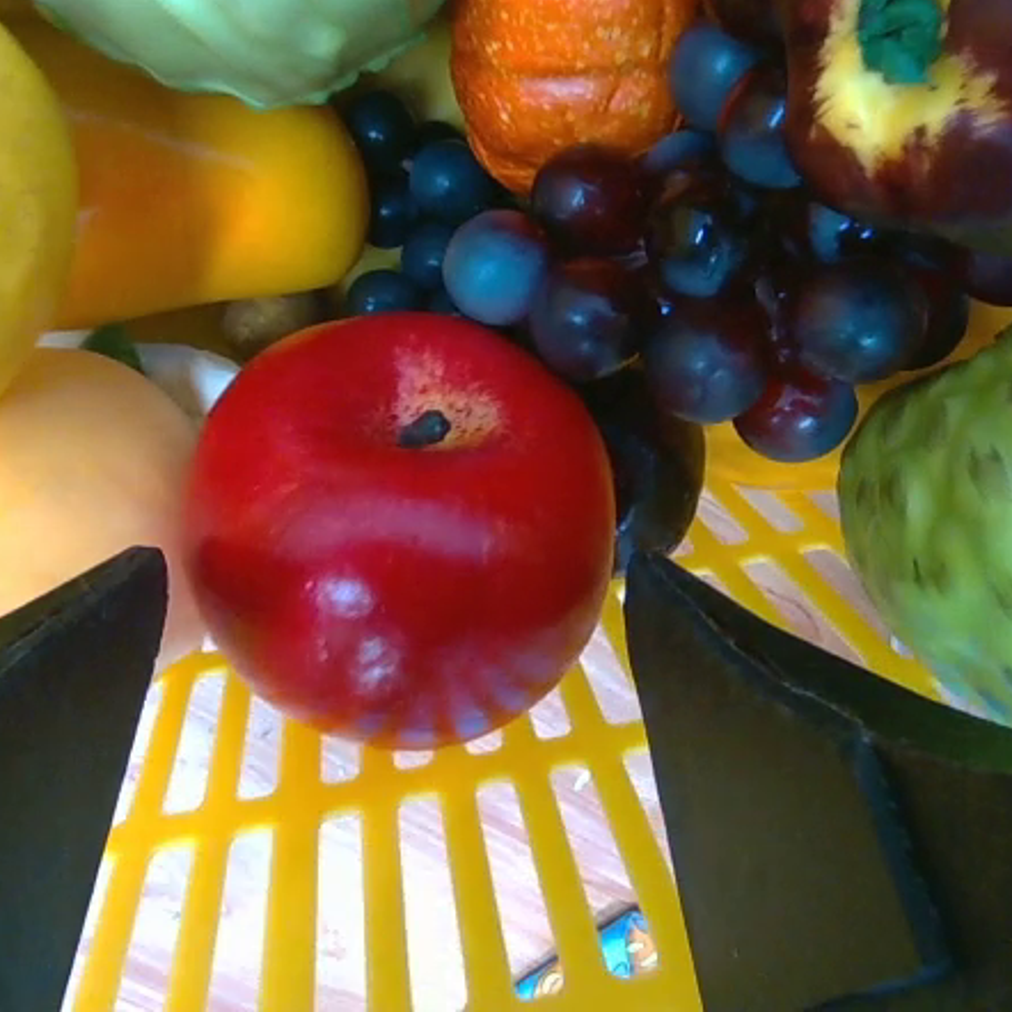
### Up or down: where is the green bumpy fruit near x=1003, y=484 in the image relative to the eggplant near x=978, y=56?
down

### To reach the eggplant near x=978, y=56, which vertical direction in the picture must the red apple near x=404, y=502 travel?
up

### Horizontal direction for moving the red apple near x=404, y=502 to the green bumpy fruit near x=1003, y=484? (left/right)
right

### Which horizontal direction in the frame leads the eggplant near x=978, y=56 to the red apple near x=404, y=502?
left

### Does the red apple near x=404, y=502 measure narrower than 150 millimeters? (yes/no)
yes

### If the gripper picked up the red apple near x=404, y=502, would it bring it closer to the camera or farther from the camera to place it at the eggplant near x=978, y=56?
closer

